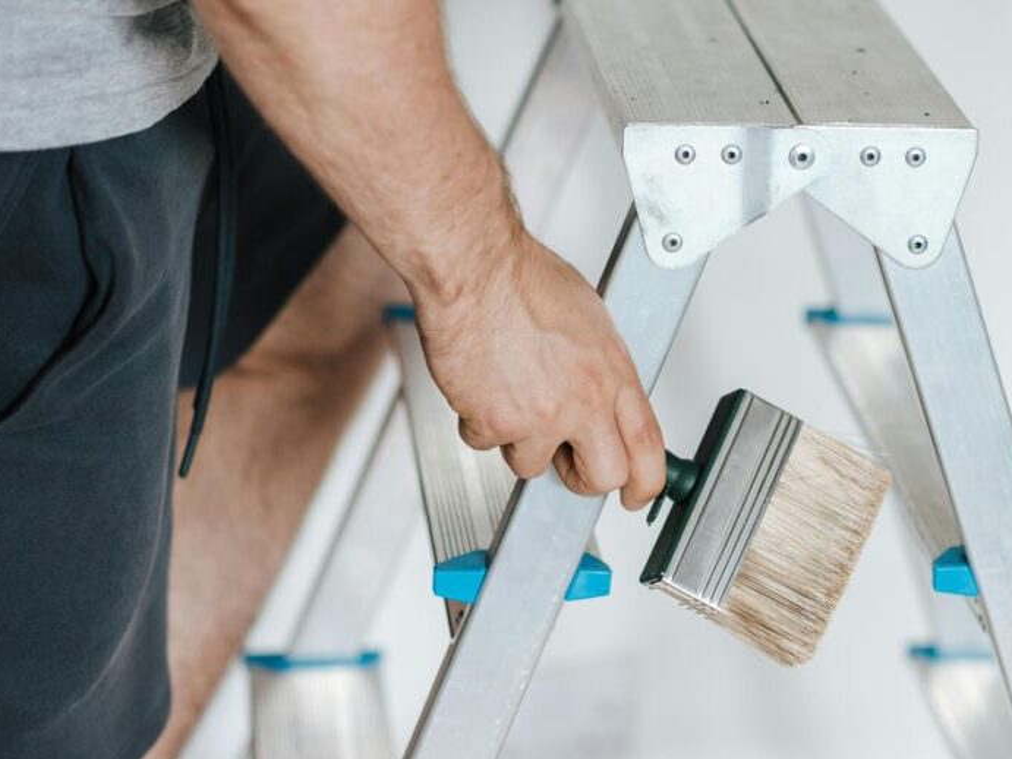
The distance between the lens and the paint brush is 110.5 cm.
The metal bracket plate sits 101.9 cm from the camera.
The blue plastic step cap seen at (478,563) has a depth from the camera of 108.2 cm.
Measured from the camera, the spot at (375,535) is 153.9 cm away.
The photo places the spot at (577,450) at a depth of 106.2 cm.
The distance from the camera to the spot at (334,378) comes out to 153.1 cm.
The distance from the camera to the spot at (604,192) is 160.9 cm.
